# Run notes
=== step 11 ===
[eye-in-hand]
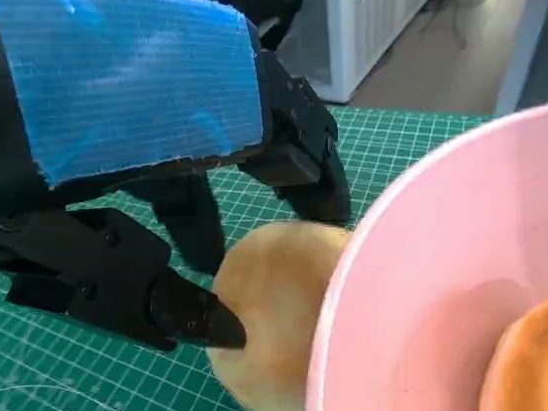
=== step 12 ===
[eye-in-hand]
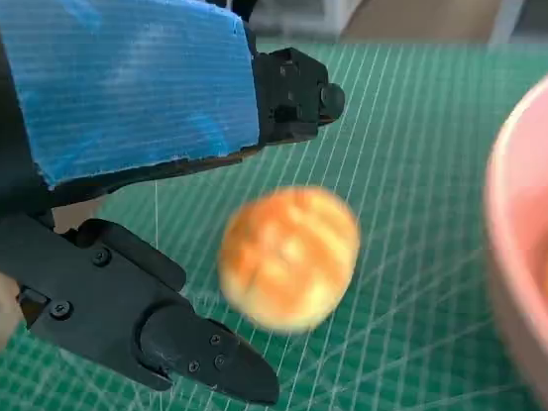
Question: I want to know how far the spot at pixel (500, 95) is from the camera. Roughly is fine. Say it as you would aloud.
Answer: two hundred eighty-six millimetres

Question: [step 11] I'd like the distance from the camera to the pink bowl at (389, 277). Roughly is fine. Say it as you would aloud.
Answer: one hundred two millimetres

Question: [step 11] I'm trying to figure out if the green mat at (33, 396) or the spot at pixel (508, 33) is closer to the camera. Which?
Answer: the green mat at (33, 396)

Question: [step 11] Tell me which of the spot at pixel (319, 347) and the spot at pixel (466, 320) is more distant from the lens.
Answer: the spot at pixel (466, 320)

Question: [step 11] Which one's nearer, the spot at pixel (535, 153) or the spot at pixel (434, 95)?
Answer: the spot at pixel (535, 153)

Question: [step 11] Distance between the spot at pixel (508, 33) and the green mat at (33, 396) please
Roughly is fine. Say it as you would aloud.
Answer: two thousand two hundred forty-nine millimetres

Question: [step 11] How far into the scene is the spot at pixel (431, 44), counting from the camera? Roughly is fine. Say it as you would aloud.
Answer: one thousand eight hundred ninety-three millimetres

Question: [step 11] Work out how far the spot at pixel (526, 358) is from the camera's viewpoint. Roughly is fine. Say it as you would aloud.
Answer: one hundred four millimetres

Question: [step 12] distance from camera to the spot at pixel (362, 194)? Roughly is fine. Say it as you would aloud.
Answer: two hundred fifty-two millimetres

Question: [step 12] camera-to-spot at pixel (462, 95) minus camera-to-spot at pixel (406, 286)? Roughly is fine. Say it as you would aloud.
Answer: eighty-three millimetres

